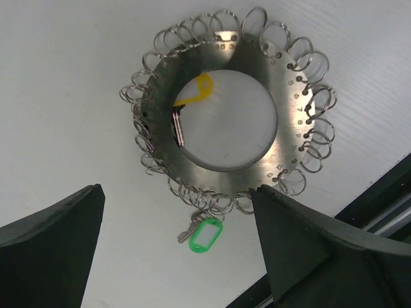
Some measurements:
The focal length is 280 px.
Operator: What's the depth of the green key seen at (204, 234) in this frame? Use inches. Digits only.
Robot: 11.2
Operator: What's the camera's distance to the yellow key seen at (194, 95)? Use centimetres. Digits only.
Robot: 23.1
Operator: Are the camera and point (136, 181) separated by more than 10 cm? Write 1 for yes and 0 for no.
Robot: 1
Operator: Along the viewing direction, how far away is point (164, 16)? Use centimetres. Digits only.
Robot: 21.0
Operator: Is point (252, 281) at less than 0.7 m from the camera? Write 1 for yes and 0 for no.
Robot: 1
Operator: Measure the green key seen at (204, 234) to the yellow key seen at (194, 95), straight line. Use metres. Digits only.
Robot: 0.141
